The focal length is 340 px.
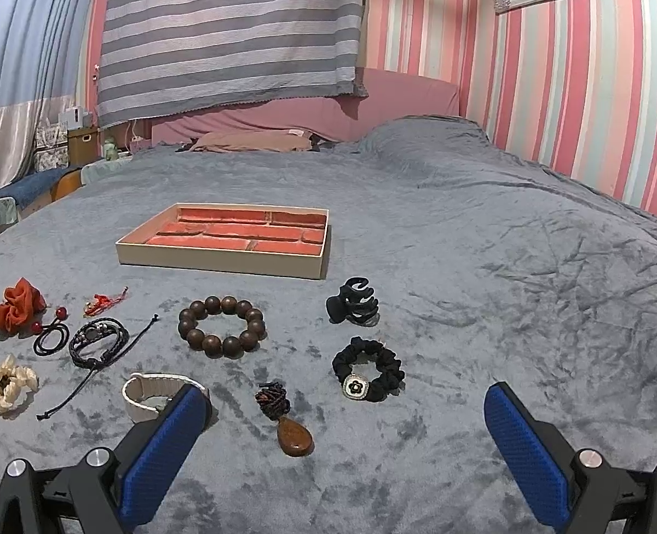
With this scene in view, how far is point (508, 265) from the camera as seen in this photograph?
0.481 meters

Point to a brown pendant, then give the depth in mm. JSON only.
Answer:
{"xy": [294, 431], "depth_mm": 232}

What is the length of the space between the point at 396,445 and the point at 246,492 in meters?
0.120

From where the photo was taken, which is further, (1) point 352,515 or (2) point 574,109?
(2) point 574,109

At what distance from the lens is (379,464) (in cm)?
21.7

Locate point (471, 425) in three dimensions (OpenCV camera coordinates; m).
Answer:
(0.121, 0.133, 0.246)

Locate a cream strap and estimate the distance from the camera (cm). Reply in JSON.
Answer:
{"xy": [150, 393], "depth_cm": 25.4}

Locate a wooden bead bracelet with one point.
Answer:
(223, 326)

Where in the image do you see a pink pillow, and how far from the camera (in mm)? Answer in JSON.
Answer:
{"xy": [254, 141], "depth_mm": 1730}

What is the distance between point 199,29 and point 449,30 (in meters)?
1.638

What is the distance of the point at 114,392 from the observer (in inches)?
9.65

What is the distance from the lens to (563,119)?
1076 millimetres

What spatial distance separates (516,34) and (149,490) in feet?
6.746

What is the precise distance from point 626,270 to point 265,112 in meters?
1.982

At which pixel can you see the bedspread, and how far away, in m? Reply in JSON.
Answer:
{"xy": [534, 300], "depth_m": 0.405}

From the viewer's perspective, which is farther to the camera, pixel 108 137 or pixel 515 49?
pixel 108 137

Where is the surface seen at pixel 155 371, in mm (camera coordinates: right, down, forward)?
(-165, 96, 280)

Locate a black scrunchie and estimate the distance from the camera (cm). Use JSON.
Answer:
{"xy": [369, 368], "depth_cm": 31.8}

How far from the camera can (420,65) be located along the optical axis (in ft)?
6.383

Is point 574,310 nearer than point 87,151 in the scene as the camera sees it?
Yes

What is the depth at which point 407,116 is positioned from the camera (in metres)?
1.864

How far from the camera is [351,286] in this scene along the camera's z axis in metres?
0.380

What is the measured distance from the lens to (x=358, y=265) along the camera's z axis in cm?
51.7
